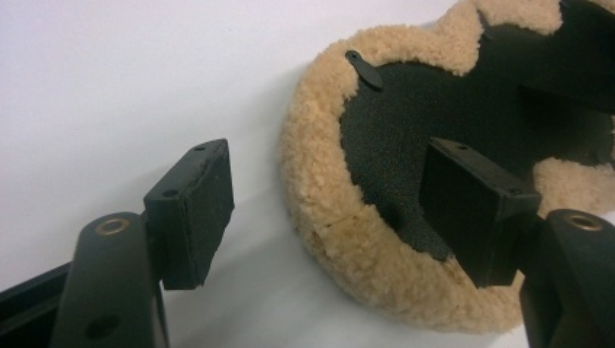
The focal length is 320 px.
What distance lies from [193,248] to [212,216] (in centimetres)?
1.4

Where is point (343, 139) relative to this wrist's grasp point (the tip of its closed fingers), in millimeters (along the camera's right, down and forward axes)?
(8, -8, 9)

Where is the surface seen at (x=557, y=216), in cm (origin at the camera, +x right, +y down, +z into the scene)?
(5.5, 0.9, 6.9)

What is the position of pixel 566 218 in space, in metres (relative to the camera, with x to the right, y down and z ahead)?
(0.056, 0.010, 0.068)

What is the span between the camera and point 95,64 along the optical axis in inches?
5.11

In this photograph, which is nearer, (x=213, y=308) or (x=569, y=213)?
(x=569, y=213)

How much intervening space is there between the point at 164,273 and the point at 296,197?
0.156 ft

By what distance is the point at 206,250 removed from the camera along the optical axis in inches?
3.16

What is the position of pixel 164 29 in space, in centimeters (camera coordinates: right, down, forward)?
(-6.7, -6.8, 14.7)

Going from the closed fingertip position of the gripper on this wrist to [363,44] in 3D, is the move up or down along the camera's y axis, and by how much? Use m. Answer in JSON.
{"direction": "up", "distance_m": 0.051}

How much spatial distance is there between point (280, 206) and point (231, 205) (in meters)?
0.029

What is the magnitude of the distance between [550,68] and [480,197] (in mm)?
144

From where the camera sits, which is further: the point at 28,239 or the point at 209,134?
the point at 209,134

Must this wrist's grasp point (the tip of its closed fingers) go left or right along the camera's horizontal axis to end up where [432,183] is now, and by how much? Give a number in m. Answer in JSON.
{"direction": "right", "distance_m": 0.034}

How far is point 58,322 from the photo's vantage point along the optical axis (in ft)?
0.156

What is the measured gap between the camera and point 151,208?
0.069 meters

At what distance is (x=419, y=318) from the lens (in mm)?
103

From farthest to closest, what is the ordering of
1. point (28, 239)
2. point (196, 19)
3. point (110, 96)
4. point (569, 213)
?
1. point (196, 19)
2. point (110, 96)
3. point (28, 239)
4. point (569, 213)

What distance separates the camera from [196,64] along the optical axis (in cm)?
14.4

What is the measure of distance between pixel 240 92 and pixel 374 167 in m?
0.075

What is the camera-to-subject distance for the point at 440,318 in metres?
0.103

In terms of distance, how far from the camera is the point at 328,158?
0.109 meters

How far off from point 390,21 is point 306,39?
64mm

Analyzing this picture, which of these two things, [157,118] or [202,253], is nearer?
[202,253]

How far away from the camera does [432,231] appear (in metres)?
0.102

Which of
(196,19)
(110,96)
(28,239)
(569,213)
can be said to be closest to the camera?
(569,213)

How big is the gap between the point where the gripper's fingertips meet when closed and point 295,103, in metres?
0.026
